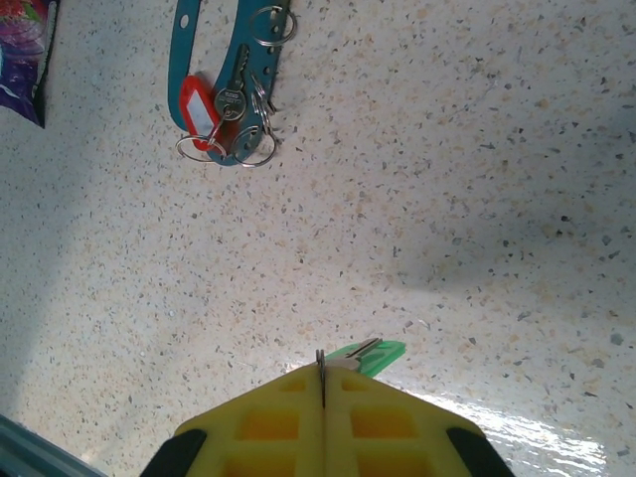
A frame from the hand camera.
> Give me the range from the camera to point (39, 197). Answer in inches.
approx. 12.2 in
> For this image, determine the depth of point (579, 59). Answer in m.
approx. 0.134 m
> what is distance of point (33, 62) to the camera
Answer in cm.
approx. 28.6 cm
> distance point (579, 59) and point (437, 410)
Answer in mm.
approx. 134 mm
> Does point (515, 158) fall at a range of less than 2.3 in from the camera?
no
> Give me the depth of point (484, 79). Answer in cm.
approx. 14.9 cm
